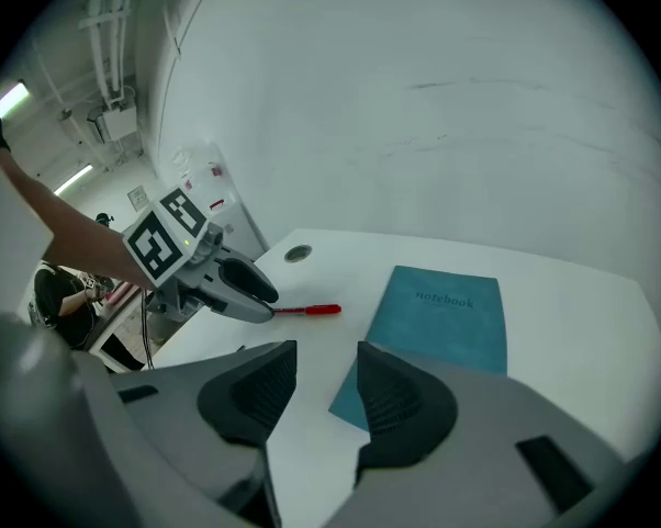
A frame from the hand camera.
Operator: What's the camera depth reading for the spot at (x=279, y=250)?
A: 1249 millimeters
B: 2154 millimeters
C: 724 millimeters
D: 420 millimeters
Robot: D
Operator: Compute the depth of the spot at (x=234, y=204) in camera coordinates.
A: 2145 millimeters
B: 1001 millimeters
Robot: B
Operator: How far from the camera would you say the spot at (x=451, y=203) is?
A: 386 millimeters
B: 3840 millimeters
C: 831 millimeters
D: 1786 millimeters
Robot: A
